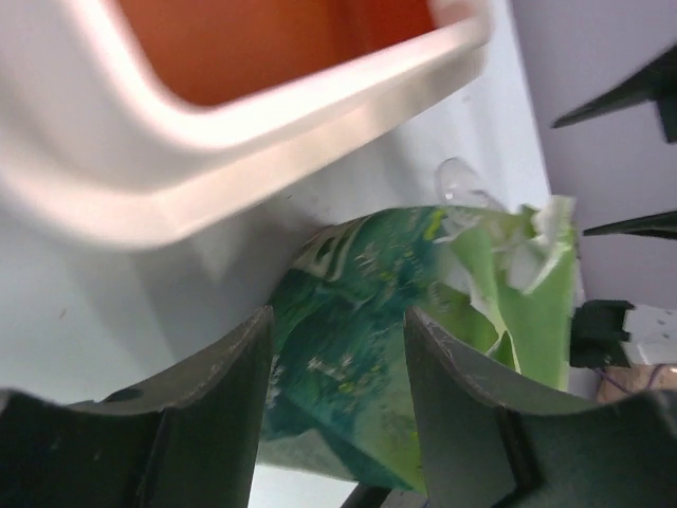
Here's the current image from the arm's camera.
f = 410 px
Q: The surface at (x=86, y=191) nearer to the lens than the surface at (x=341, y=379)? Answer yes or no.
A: yes
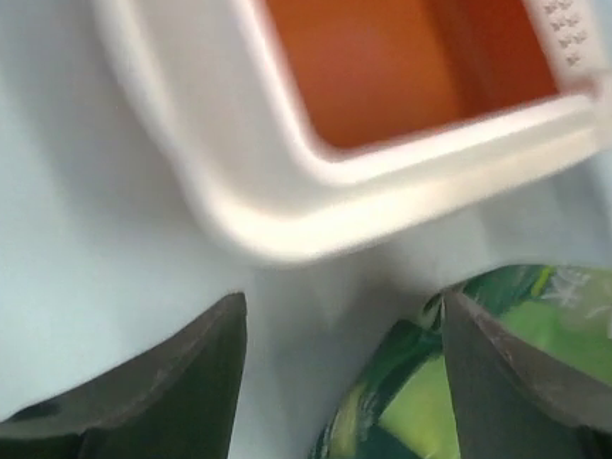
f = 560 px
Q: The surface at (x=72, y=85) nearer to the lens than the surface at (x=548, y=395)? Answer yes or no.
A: no
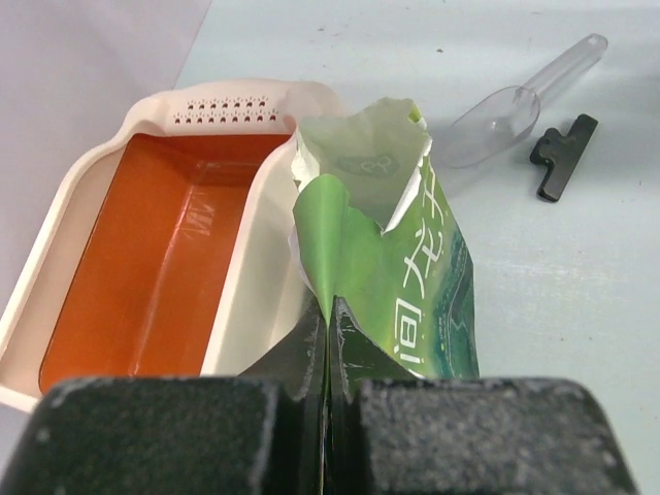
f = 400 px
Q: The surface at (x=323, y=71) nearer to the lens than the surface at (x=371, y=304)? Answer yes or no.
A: no
